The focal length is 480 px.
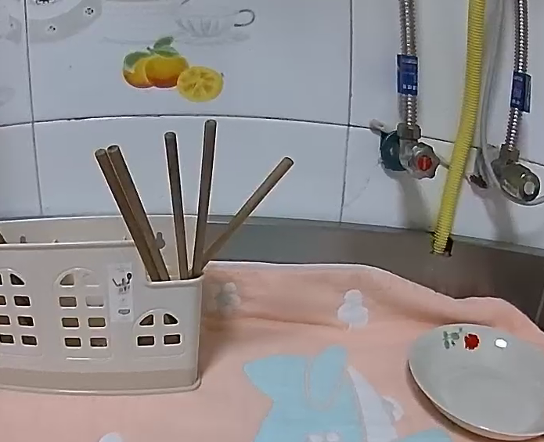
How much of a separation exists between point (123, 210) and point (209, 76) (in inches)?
8.87

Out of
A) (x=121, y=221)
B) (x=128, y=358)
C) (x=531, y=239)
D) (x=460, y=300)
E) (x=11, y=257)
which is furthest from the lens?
(x=531, y=239)

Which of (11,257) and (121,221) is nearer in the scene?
(11,257)

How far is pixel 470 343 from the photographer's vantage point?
50.3 centimetres

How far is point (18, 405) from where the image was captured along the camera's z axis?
349mm

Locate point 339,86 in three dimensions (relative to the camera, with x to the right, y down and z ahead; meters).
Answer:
(0.076, -0.145, 0.500)

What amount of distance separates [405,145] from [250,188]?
17.1 cm

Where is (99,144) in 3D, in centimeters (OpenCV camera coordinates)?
(-17.5, -8.6, 48.4)

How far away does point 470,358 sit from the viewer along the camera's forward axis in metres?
0.489

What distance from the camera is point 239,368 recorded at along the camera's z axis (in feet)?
1.472

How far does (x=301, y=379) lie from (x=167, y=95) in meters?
0.311

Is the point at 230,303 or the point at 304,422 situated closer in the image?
the point at 304,422

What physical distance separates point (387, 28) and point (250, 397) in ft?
1.323

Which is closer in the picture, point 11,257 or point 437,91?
point 11,257

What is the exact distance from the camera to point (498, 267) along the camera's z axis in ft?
1.824

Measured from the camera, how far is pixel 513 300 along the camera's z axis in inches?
22.38

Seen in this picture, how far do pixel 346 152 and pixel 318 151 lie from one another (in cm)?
3.0

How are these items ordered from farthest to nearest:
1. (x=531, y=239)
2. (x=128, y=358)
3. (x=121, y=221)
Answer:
(x=531, y=239) → (x=121, y=221) → (x=128, y=358)

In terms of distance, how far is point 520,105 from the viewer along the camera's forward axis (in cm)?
47.7

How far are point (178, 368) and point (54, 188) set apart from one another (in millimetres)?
246

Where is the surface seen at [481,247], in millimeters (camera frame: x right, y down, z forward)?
(255, 16, 547)

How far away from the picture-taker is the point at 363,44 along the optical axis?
0.489 metres
